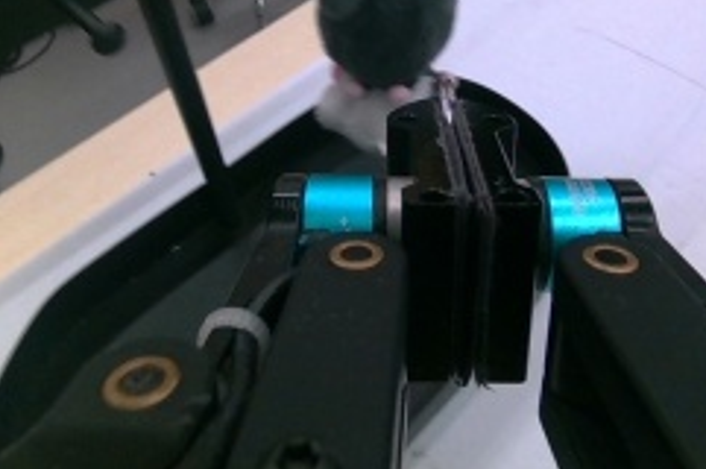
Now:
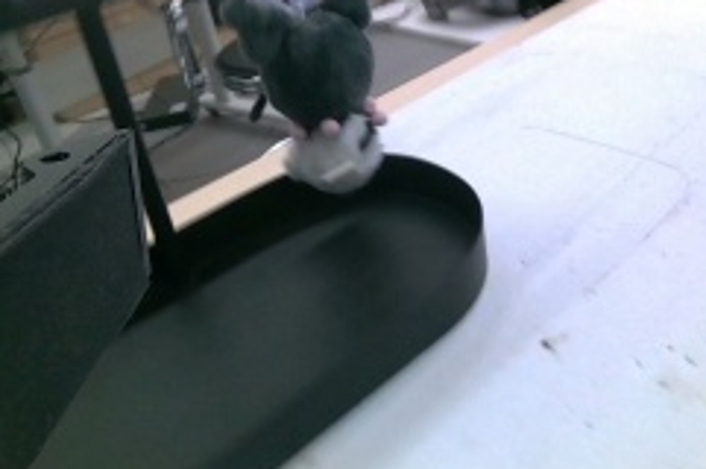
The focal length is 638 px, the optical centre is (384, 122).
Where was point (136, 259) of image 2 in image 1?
on the gripper
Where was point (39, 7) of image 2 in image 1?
out of view
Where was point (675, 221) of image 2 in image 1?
out of view
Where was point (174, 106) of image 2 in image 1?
out of view
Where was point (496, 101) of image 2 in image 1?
out of view
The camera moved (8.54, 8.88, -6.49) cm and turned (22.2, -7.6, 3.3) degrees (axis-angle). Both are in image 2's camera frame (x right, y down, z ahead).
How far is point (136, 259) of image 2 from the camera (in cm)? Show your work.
Same point in image 1: it moves with the camera, so can't triangulate
Depth by eye ≈ 8.7 cm
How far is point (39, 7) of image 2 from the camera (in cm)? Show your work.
Same point in image 1: out of view, so can't triangulate
Depth by eye ≈ 26.8 cm
